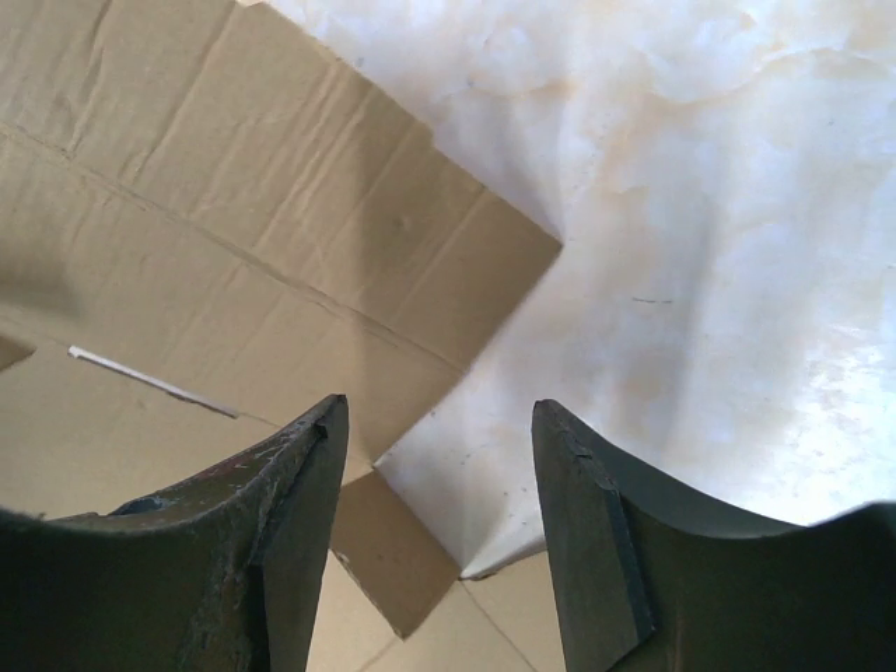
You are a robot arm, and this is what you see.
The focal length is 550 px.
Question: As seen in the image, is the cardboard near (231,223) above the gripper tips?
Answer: yes

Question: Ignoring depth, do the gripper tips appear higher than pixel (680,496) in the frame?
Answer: yes

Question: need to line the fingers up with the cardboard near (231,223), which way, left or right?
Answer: left

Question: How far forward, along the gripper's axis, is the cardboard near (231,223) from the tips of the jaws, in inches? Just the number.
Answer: 2

